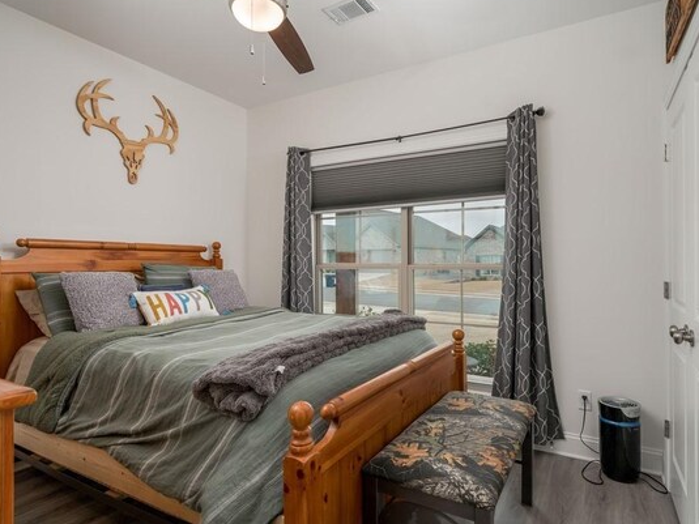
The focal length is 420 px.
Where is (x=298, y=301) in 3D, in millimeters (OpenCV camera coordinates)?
(-421, 328, 3510)

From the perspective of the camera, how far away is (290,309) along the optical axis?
354 cm

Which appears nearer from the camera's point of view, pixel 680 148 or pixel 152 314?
pixel 680 148

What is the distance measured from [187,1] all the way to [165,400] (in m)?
2.19

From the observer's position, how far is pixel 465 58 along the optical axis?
2.91 metres

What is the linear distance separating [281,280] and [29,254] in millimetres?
1772

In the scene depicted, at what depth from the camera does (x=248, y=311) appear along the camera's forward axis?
311 cm

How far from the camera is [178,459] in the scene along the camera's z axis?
1.46 m

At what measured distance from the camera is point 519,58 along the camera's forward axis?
2711 millimetres

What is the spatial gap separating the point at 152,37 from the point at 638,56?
9.98ft

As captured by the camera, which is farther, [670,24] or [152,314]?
[152,314]

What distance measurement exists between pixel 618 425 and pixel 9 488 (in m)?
2.48

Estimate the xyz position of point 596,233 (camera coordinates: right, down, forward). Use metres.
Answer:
(1.50, -0.17, 2.45)

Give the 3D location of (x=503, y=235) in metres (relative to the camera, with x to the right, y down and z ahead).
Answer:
(1.08, -0.18, 2.84)

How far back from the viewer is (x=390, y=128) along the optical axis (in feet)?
10.6

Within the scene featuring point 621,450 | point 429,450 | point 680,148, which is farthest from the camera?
point 621,450

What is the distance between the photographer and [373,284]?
11.6ft

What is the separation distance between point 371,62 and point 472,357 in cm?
234

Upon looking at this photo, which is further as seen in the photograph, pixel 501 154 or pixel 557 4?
pixel 501 154

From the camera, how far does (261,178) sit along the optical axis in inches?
157

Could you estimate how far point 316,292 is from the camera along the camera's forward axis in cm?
377

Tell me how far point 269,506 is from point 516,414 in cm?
112

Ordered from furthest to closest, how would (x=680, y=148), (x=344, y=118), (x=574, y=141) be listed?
(x=344, y=118) > (x=574, y=141) > (x=680, y=148)
